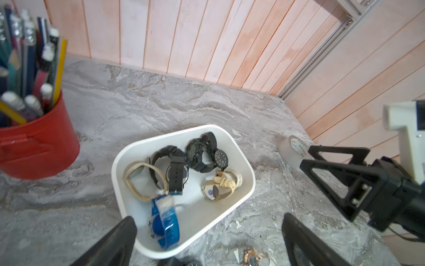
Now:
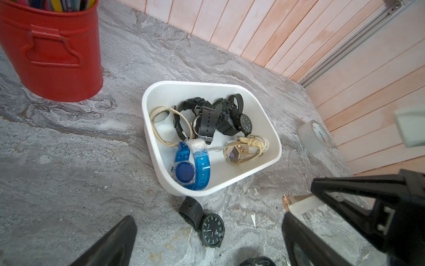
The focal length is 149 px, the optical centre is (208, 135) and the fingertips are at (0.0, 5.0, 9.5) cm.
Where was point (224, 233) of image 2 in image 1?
out of view
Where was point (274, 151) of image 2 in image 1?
[249, 182]
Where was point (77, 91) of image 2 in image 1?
[53, 167]
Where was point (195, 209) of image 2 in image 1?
[172, 264]
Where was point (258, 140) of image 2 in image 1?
[229, 179]
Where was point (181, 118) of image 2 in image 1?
[154, 171]
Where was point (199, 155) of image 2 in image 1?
[167, 216]
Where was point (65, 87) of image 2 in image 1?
[40, 168]
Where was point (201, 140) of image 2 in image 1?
[169, 198]
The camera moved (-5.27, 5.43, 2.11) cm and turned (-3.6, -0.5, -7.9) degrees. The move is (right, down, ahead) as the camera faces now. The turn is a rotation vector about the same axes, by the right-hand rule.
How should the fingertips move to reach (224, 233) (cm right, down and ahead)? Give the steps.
Same point in image 1: out of view, so can't triangulate
Depth by eye ~ 21.8 cm
Right of the camera ~ 2.3 cm
Down from the camera ~ 13.4 cm
From the fingertips = (right, down, depth) - fingertips = (2.3, 13.4, 21.8) - (0.0, 5.0, 9.5) = (2.3, 8.4, 12.3) cm
Would closing now pinch that exact spot? no
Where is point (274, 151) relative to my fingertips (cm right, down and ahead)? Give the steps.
Same point in image 1: (249, 182)
Lens distortion: small
Without the rotation = (249, 182) rotated by (3.6, 0.5, 7.9) degrees = (244, 177)
Parallax in x = 244 - 274 = -30 px
Pixels from centre = 244 - 208 = 36 px
Depth = (focal length * move right - pixels from centre * move ahead) / parallax = (149 * (-5.27) - 36 * 2.11) / (-30) = (-785.23 - 75.96) / (-30) = -861.19 / (-30) = 28.7 cm
Right of the camera ~ 12.6 cm
Down from the camera ~ 2.7 cm
From the fingertips = (right, down, depth) - fingertips = (12.6, 2.7, 28.7) - (0.0, 5.0, 9.5) = (12.6, -2.3, 19.2) cm
Would closing now pinch that exact spot? no
